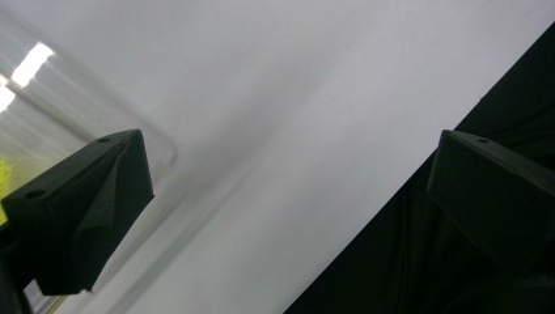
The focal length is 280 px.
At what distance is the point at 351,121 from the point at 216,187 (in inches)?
3.82

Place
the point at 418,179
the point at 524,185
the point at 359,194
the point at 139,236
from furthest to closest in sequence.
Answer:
the point at 418,179 > the point at 359,194 > the point at 139,236 > the point at 524,185

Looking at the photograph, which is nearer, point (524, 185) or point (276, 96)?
point (524, 185)

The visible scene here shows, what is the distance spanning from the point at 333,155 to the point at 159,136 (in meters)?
0.109

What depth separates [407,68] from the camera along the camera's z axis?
187mm

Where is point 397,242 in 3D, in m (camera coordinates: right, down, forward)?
(0.122, 0.087, 0.285)

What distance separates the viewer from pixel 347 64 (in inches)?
7.02

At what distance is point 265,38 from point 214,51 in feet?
0.100

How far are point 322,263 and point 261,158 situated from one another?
90mm

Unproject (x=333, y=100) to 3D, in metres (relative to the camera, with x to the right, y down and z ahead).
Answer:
(0.036, -0.036, 0.181)

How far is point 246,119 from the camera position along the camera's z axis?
17.2 centimetres

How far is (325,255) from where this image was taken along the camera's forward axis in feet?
0.666

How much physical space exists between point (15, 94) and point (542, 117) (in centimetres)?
42.6

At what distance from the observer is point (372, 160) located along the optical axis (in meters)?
0.195

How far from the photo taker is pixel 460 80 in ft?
0.647

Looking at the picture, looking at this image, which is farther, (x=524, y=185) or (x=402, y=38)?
(x=402, y=38)

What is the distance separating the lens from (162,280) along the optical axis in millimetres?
181

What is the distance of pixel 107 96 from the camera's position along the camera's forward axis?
15.3cm

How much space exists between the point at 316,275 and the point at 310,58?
149 mm

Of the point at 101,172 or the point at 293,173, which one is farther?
the point at 293,173

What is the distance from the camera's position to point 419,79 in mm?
191

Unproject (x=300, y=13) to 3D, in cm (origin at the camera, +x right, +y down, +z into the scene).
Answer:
(1.4, -8.4, 16.6)

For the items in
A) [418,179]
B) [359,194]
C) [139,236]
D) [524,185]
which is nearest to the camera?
[524,185]
